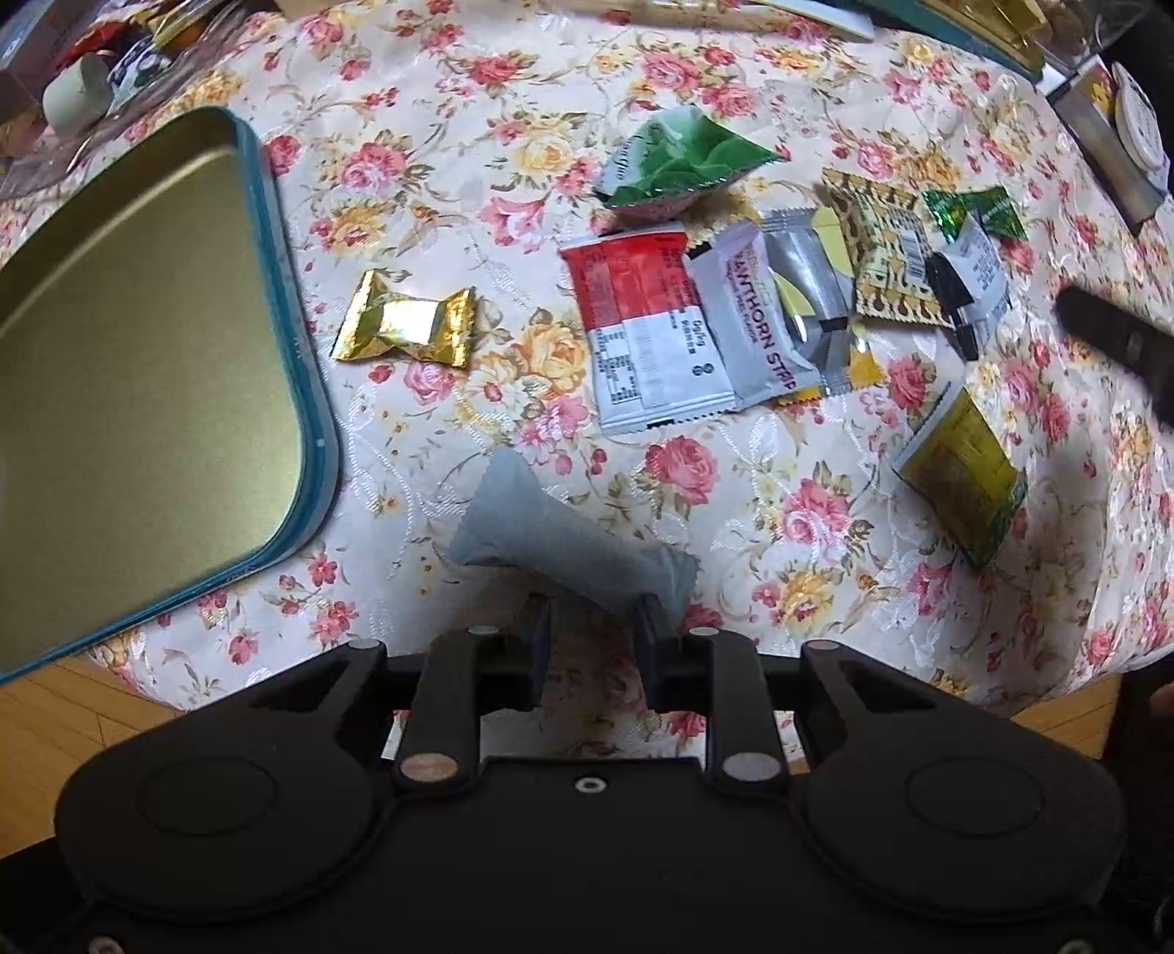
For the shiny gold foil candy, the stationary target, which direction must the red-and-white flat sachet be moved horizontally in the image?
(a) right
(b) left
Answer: (b)
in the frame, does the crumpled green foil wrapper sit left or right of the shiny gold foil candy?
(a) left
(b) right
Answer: (b)
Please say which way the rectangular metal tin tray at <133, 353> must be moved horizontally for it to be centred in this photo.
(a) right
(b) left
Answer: (a)
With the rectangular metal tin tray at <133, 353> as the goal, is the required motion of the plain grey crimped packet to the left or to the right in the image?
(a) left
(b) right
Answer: (a)
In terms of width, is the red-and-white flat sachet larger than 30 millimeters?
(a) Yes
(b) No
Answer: (a)
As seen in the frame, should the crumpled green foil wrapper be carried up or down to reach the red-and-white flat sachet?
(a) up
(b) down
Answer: (b)
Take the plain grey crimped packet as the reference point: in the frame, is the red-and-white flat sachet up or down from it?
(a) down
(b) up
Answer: (b)
